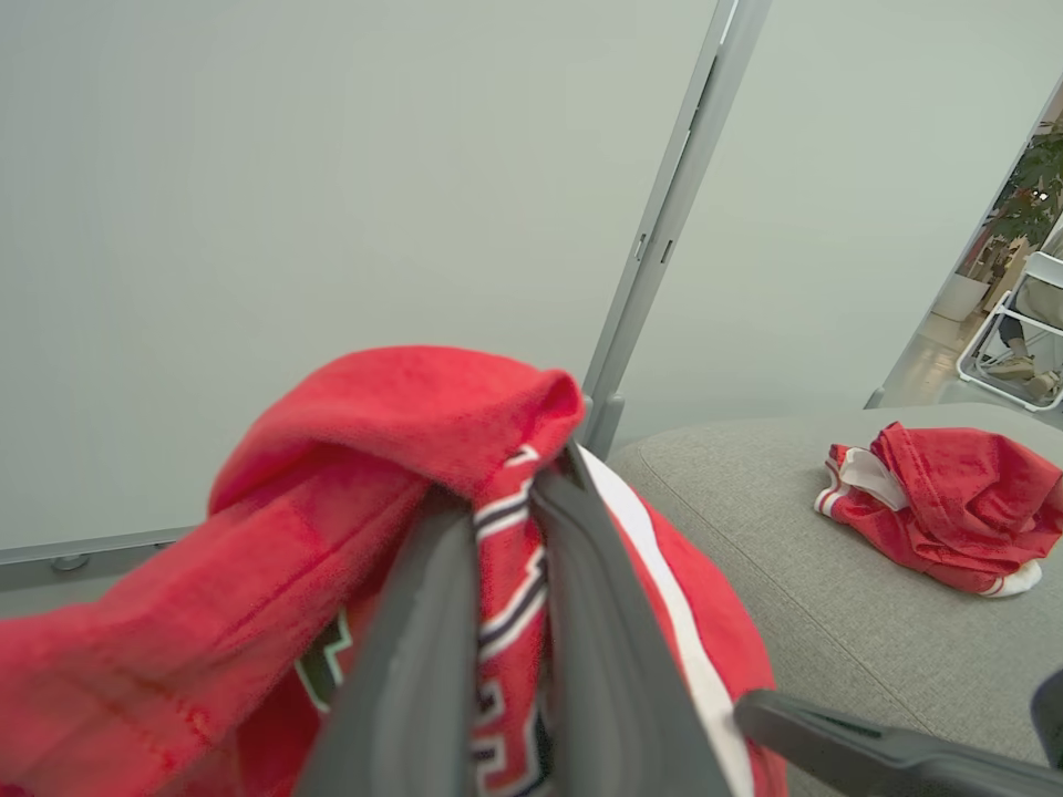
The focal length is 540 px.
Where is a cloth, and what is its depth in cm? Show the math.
Location: (950, 496)
Edges: (912, 568), (973, 429)
Span in pixels = sqrt((973 - 912)^2 + (568 - 429)^2) = 152 px
Physical span ≈ 11.7 cm
Distance from the camera = focal length * physical span / span in pixels = 540 * 11.7 / 152 = 41.6 cm
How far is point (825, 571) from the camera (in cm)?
41.6
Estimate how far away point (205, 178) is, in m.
0.46
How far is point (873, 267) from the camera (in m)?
1.06
